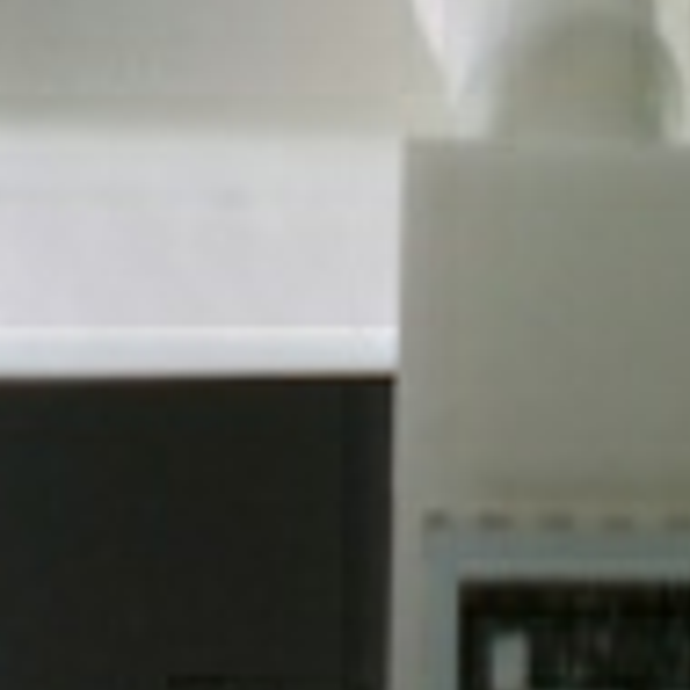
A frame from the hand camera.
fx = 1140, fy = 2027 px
(1) For my depth test, please say which of the spot at (134, 301) and the spot at (105, 621) is the farther object.
(A) the spot at (105, 621)
(B) the spot at (134, 301)
Solution: A
(2) Which one is more in the foreground, the spot at (98, 613) or the spot at (127, 236)?
(A) the spot at (98, 613)
(B) the spot at (127, 236)
Solution: B
(3) How do the spot at (25, 686) and the spot at (156, 119) compare, which is closer to the camera?
(A) the spot at (156, 119)
(B) the spot at (25, 686)
Solution: A
(4) distance from camera to the spot at (359, 599)?
(A) 24.1 cm
(B) 13.4 cm
Solution: A
